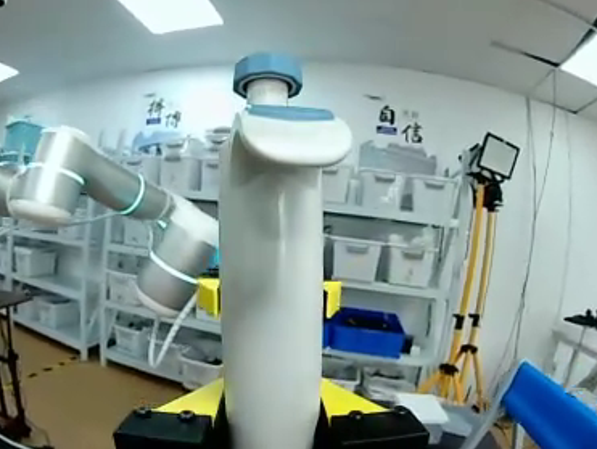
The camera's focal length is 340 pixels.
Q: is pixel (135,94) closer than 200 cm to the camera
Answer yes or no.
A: no
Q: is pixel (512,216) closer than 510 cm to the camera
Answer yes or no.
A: yes
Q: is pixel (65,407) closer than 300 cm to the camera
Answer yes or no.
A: yes
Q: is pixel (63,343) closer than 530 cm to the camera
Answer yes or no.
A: yes
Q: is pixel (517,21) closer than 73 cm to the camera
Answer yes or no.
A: no
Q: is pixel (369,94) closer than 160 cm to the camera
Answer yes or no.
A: no
